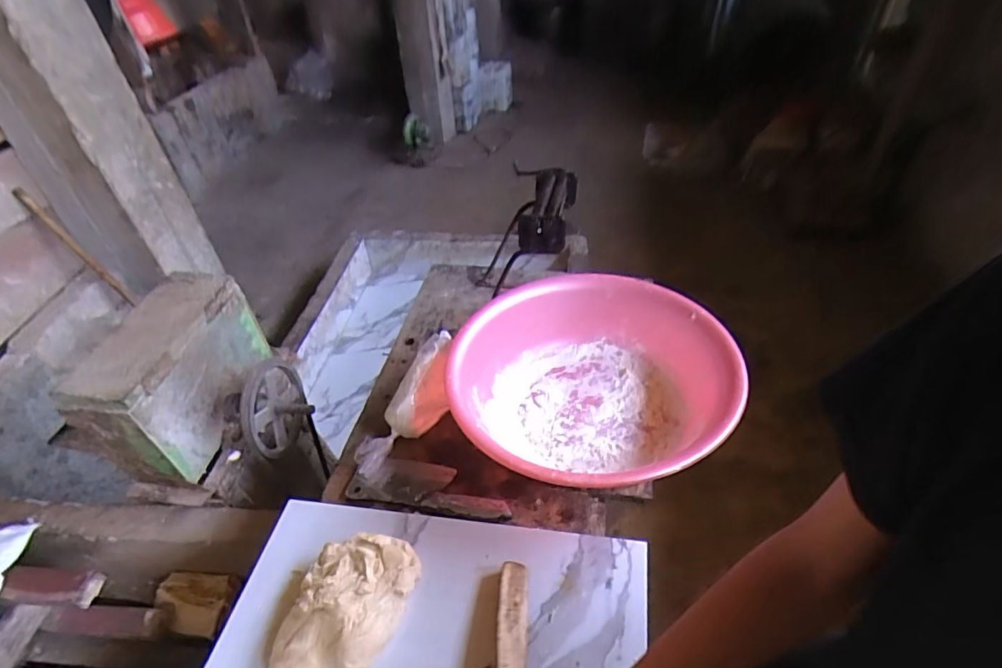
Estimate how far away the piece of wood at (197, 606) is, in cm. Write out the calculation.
Endpoints: (155, 592), (237, 592)
Physical size ≈ 16.1 cm
Size in the image = 237 - 155 = 82 px
Focal length ≈ 520 px
Distance from the camera = focal length * physical size / size in the image = 520 * 16.1 / 82 = 102.1 cm
